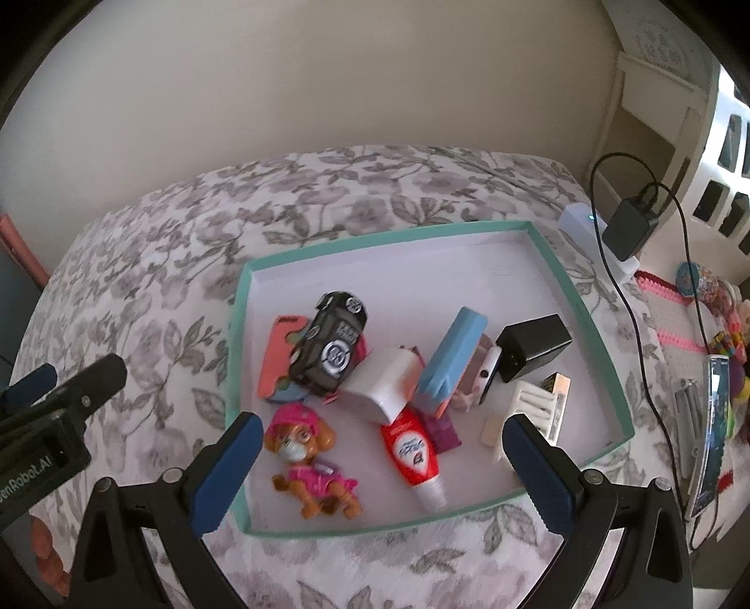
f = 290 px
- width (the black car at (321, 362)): 3 centimeters
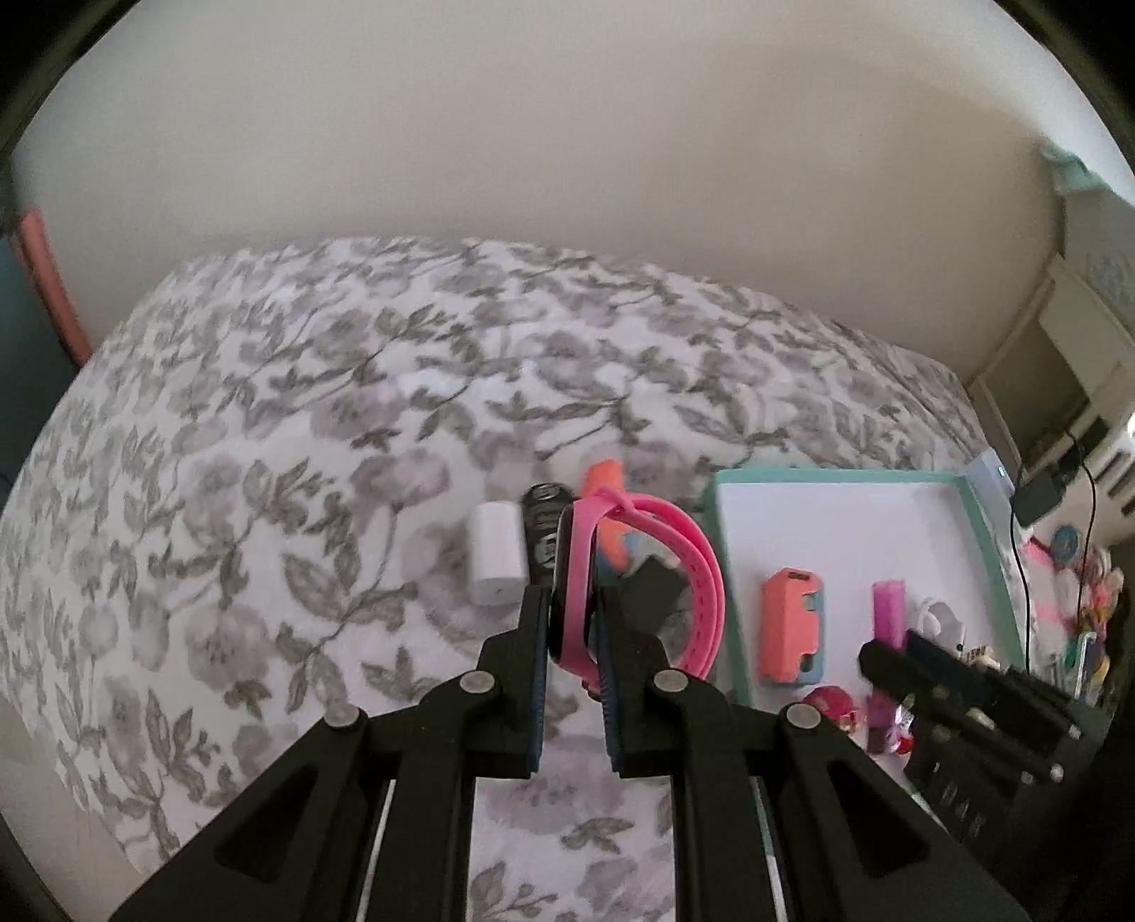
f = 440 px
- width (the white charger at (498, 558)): 3 centimeters
